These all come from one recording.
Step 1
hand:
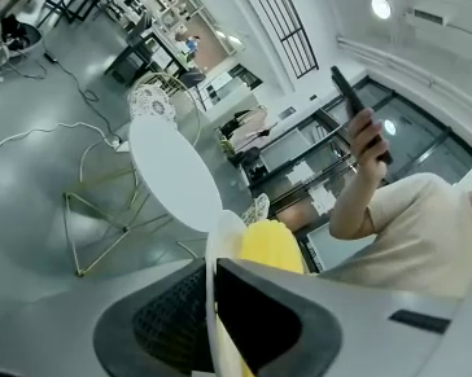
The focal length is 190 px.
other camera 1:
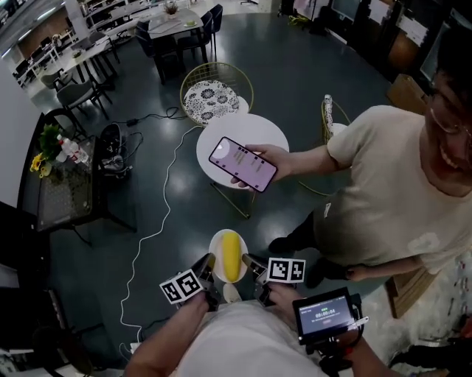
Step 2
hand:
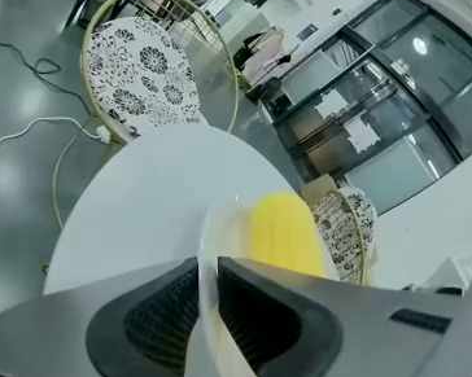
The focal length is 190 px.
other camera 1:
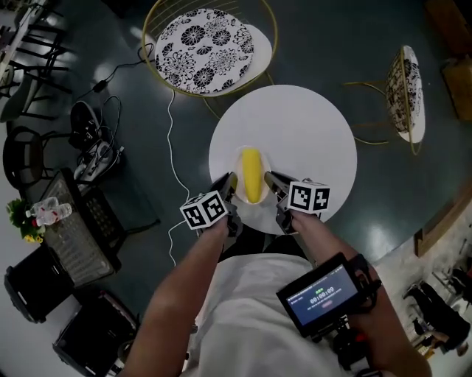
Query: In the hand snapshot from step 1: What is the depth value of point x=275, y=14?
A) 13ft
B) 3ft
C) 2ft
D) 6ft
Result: A
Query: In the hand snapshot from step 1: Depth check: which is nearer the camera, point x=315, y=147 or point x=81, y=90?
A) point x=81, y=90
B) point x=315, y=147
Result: A
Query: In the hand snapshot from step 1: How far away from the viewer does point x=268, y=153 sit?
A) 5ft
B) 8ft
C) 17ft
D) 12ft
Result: C
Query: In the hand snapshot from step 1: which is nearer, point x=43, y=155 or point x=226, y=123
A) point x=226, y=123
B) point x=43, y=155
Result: B
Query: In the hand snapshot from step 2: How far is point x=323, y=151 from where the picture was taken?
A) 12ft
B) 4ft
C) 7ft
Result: A
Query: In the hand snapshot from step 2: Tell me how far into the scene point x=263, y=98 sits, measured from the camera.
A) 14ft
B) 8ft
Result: A
